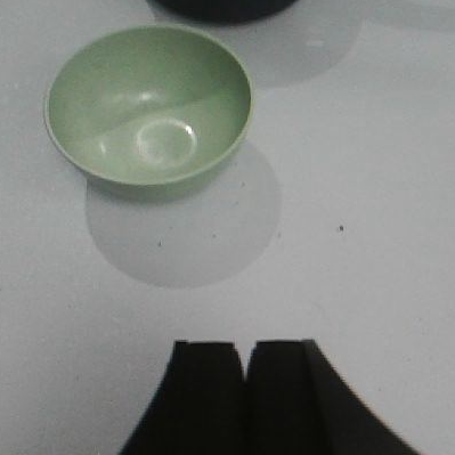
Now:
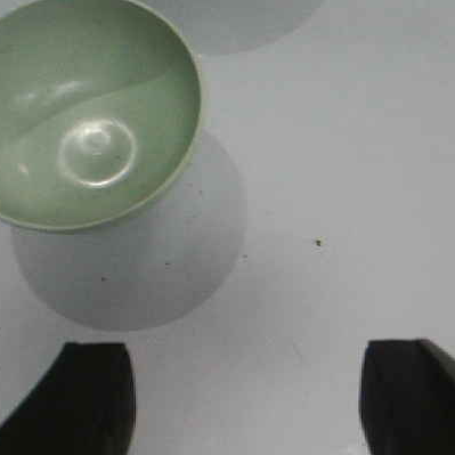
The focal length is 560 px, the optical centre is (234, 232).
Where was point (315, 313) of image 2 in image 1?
[336, 283]
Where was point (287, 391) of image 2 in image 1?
hidden
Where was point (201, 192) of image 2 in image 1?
[244, 184]
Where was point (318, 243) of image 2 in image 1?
[341, 229]
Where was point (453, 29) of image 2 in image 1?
out of view
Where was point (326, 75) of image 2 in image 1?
[351, 105]
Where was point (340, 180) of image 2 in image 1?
[361, 183]
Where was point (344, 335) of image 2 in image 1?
[362, 303]
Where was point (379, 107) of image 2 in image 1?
[394, 130]
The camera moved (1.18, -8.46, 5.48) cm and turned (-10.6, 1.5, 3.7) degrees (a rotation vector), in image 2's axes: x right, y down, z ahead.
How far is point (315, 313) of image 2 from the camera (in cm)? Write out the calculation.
In image 1: (336, 283)
Lens distortion: small
With the camera's turn undone = (336, 283) rotated by (10.6, -1.5, -3.7) degrees = (321, 173)
Parallax in y = 173 - 313 = -140 px
Pixels from centre = 173 - 232 = -59 px
Depth = (focal length × move down - pixels from centre × move ahead) / parallax = (560 × (-8.46) - (-59) × 5.48) / (-140) = (-4737.6 - (-323.32)) / (-140) = -4414.28 / (-140) = 31.5 cm
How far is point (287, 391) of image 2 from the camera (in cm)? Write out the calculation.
In image 1: hidden, so can't triangulate
Depth by eye ≈ 30.3 cm
